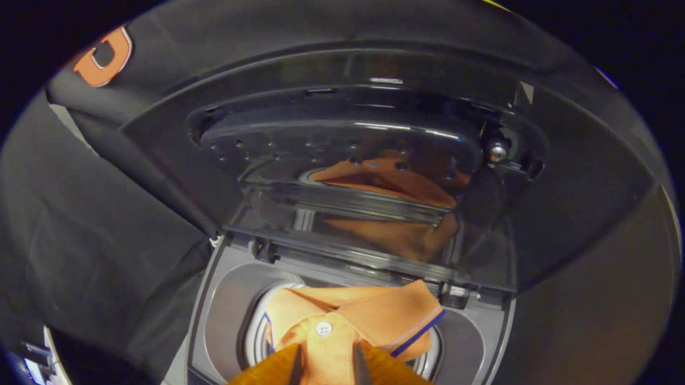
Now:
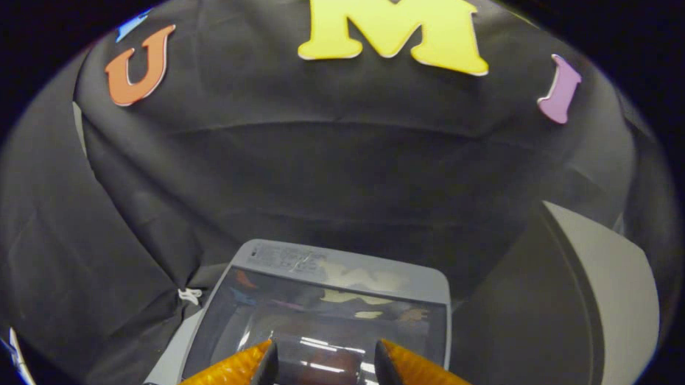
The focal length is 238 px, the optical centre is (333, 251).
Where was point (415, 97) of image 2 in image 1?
out of view
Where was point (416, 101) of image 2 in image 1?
out of view
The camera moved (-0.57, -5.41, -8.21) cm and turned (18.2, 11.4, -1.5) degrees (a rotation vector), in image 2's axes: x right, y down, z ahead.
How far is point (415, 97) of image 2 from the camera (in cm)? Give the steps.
Same point in image 1: out of view, so can't triangulate
Depth ≈ 29.2 cm
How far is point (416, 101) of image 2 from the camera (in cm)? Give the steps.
Same point in image 1: out of view, so can't triangulate
Depth ≈ 29.8 cm
